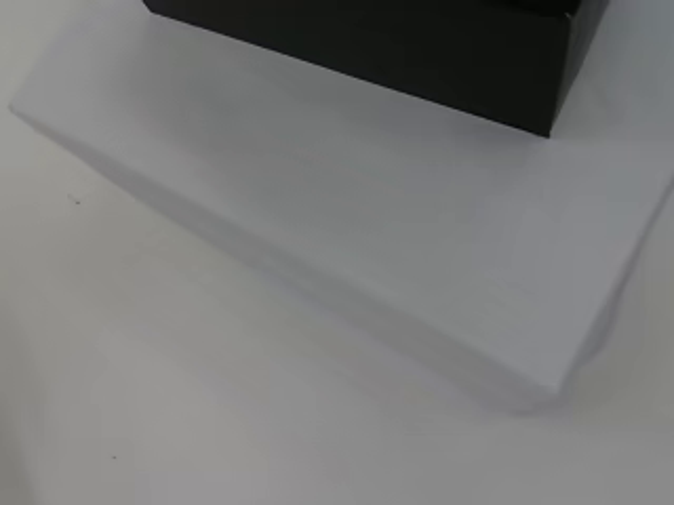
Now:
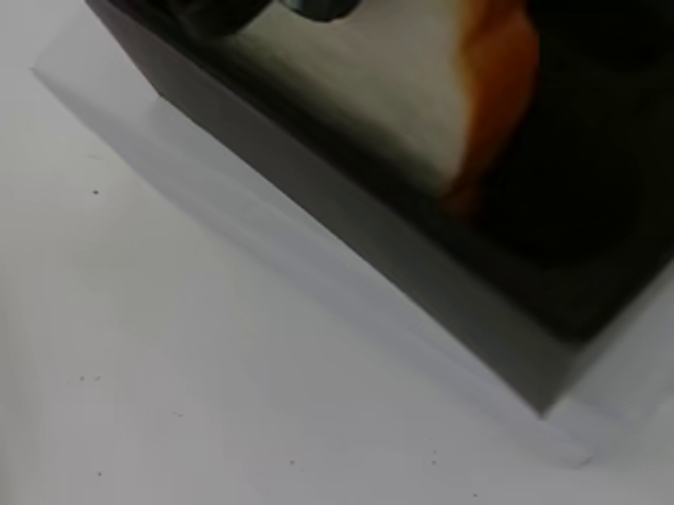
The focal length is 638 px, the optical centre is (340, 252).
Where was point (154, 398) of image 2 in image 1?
[158, 387]
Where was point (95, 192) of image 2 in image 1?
[77, 203]
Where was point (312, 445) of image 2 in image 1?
[302, 415]
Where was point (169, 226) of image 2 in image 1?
[151, 228]
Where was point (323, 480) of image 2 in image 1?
[315, 444]
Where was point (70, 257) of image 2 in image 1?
[62, 264]
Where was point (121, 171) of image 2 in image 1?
[98, 178]
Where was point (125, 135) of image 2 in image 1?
[104, 163]
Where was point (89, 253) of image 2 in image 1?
[79, 259]
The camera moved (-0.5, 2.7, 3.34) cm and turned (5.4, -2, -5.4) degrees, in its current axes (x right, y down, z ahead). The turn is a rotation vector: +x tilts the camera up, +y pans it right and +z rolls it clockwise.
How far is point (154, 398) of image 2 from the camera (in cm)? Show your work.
Same point in image 1: (158, 387)
Lens distortion: small
Without the rotation = (158, 387) rotated by (-5.4, 2, 5.4) degrees = (163, 432)
Disparity in y = 432 − 398 = 34 px
Pixels from centre = 432 − 252 = 180 px
Depth = (focal length × move down − pixels from centre × move ahead) ÷ disparity = (638 × 2.7 − 180 × 3.34) ÷ 34 = (1722.6 − 601.2) ÷ 34 = 1121.4 ÷ 34 = 33.0 cm
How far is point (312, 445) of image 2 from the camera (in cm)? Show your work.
Same point in image 1: (302, 415)
Lens distortion: small
Without the rotation = (302, 415) rotated by (-5.4, 2, 5.4) degrees = (305, 477)
Disparity in y = 477 − 445 = 32 px
Pixels from centre = 477 − 252 = 225 px
Depth = (focal length × move down − pixels from centre × move ahead) ÷ disparity = (638 × 2.7 − 225 × 3.34) ÷ 32 = (1722.6 − 751.5) ÷ 32 = 971.1 ÷ 32 = 30.3 cm
